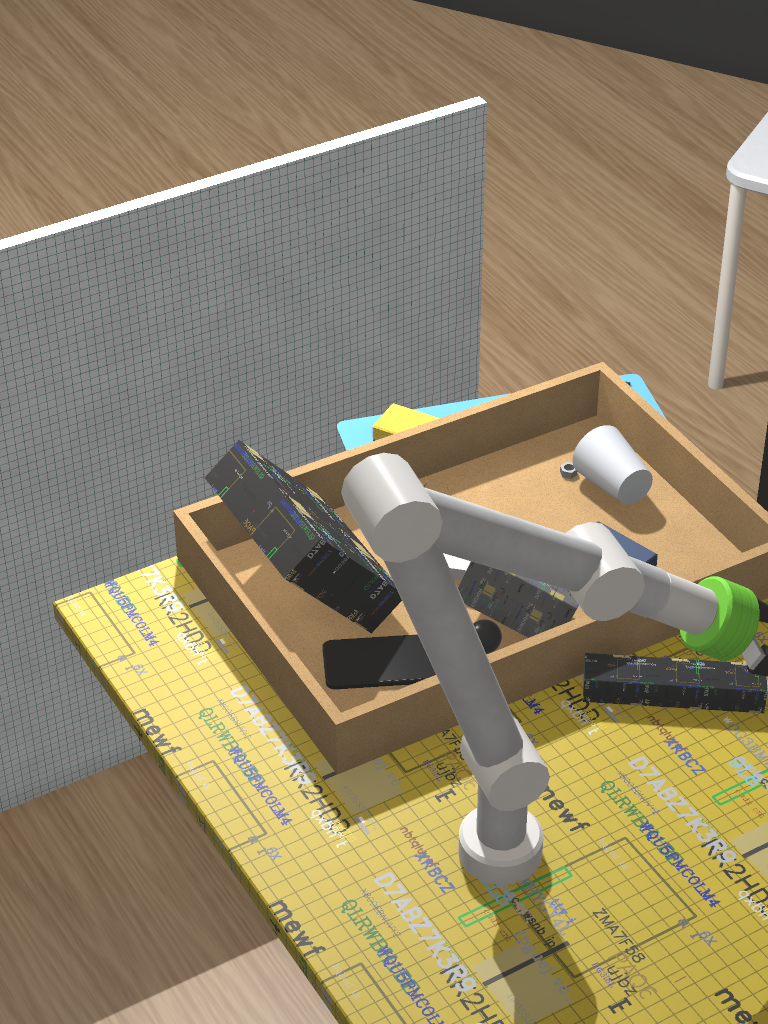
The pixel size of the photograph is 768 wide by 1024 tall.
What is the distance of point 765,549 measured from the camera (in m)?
2.431

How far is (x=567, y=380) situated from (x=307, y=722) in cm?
63.0

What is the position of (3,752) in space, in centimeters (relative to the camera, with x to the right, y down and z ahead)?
(-54.8, 34.7, 308.1)

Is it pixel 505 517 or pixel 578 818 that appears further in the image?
pixel 578 818

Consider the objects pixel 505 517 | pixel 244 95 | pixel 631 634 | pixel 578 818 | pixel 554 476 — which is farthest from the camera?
pixel 244 95

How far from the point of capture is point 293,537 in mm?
2326

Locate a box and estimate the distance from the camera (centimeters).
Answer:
(304, 537), 231.7 centimeters

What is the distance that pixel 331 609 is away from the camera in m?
2.463

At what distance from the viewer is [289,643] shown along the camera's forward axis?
242.0 centimetres

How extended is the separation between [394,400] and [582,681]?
32.49 inches

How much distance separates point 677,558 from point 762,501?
1.992 ft

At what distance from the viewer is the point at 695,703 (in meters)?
2.335

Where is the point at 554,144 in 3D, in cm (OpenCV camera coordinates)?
(36.9, -79.6, 463.0)

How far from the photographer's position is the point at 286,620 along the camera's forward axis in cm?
244.9

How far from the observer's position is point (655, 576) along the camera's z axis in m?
2.049

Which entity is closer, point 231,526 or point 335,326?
point 231,526

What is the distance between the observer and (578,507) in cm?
260.3

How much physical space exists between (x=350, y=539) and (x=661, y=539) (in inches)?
15.13
